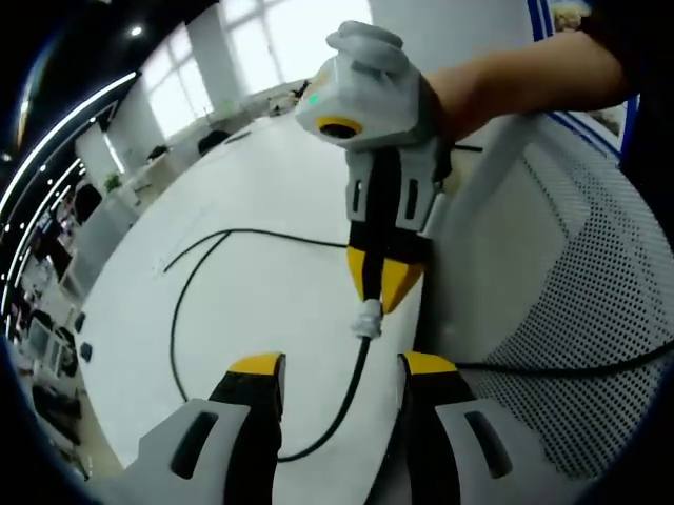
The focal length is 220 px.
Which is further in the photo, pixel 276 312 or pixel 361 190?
pixel 276 312

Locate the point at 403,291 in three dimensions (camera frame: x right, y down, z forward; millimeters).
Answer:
(44, 27, 151)

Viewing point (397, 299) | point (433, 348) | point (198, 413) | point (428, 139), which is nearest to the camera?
point (198, 413)

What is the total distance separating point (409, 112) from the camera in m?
0.100

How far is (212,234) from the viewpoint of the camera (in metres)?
0.457

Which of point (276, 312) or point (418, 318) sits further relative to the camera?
point (276, 312)

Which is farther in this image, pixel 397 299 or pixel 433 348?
pixel 433 348

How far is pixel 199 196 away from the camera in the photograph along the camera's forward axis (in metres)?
0.633

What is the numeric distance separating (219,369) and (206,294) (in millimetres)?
148

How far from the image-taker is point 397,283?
0.148 m

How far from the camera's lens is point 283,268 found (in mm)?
343

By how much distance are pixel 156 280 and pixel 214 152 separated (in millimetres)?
933

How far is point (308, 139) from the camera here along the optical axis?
0.729 meters

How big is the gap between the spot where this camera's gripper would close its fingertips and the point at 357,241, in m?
0.093

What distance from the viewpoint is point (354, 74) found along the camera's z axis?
8.7 cm

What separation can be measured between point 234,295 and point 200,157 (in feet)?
4.736

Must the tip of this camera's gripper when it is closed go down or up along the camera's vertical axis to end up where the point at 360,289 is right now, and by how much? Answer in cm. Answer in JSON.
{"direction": "up", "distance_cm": 3.0}

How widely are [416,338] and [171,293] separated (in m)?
0.459

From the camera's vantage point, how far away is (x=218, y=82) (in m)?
1.889

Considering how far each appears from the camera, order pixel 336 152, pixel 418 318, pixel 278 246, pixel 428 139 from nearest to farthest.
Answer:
1. pixel 428 139
2. pixel 418 318
3. pixel 278 246
4. pixel 336 152

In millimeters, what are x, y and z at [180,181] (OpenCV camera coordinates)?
(-793, -361, 854)

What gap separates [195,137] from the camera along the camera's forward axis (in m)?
1.270

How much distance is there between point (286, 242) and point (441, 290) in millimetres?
261

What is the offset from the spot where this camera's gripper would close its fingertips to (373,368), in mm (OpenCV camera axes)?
(32, 67, 105)

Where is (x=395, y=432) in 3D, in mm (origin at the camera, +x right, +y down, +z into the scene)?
(55, 181, 167)

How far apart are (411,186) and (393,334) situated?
174mm

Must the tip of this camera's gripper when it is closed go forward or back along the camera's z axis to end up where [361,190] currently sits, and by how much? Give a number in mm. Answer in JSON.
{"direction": "forward", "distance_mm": 54}
